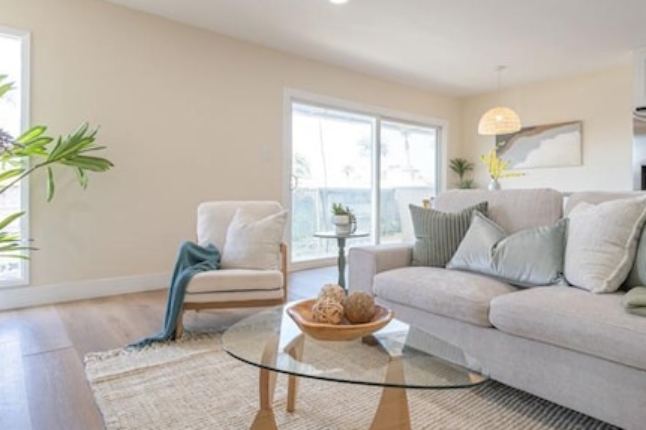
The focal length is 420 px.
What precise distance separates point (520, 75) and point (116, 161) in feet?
16.6

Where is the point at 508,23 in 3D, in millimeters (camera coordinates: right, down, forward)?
(1763, -1816, 3774)

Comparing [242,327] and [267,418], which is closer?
[267,418]

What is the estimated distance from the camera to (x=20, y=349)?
250 centimetres

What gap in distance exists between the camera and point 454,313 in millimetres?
1965

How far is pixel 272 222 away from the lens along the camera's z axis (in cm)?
300

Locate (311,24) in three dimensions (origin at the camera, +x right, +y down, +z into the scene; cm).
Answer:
(-11, -183, 393)

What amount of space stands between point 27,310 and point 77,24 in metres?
2.31

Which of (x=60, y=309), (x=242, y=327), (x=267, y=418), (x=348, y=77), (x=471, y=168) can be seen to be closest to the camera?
(x=267, y=418)

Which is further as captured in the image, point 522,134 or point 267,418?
point 522,134

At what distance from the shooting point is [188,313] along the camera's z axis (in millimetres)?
3191

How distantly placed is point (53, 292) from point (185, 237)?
1120 mm

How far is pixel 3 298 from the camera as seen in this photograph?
330cm

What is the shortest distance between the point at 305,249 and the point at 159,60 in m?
2.60

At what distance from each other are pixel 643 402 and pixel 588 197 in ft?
3.68

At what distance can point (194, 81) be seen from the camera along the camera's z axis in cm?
409

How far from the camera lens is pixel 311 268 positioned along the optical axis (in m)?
5.09

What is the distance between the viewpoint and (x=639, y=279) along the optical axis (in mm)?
1715

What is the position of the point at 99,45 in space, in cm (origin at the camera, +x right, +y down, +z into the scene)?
(-189, -145, 357)

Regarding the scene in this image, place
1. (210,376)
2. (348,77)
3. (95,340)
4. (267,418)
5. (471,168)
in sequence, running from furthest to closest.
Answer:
(471,168)
(348,77)
(95,340)
(210,376)
(267,418)

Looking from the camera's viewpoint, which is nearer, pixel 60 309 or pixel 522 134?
pixel 60 309

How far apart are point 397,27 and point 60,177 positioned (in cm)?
328

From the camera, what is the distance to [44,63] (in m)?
3.34
